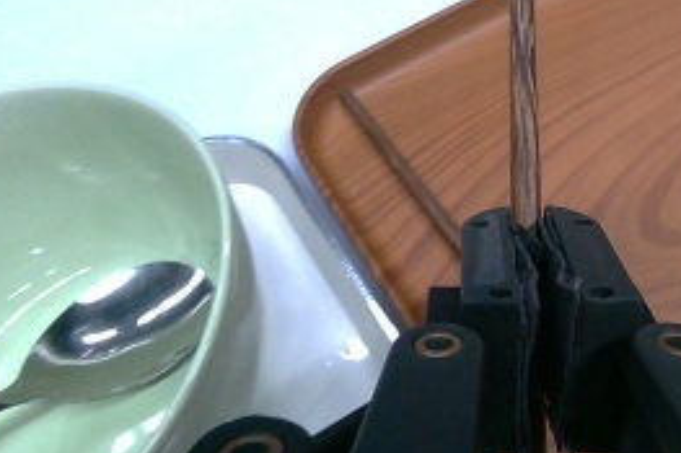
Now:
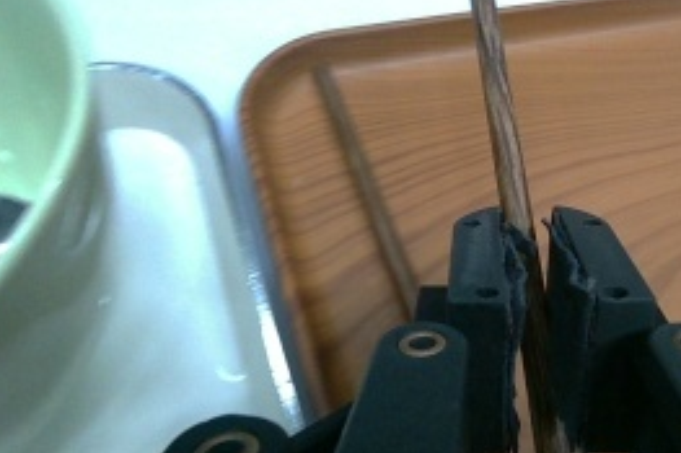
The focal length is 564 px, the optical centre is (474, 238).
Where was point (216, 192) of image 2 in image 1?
[300, 215]
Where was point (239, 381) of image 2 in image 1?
[361, 354]
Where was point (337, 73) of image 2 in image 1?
[359, 93]
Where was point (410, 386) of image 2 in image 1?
on the gripper
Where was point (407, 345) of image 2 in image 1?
on the gripper
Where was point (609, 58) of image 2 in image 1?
[580, 5]
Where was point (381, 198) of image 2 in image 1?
[423, 183]
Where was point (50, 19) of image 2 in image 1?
[173, 135]
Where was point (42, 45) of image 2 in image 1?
[168, 152]
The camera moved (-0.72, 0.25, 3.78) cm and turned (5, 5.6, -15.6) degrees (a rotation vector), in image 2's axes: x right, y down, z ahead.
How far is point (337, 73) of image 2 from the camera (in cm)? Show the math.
Same point in image 1: (359, 93)
Lens distortion: small
Corrected for the turn = (359, 93) rotated by (-5, -5.6, 15.6) degrees = (341, 109)
Shift in y = 109 - 73 = 36 px
Pixels from centre = 109 - 238 = -129 px
Depth = (focal length × move down - pixels from centre × move ahead) / shift = (564 × 0.25 - (-129) × 3.78) / 36 = (141 - (-487.62)) / 36 = 628.62 / 36 = 17.5 cm
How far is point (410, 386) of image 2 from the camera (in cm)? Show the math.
Same point in image 1: it moves with the camera, so can't triangulate
Depth ≈ 6.4 cm
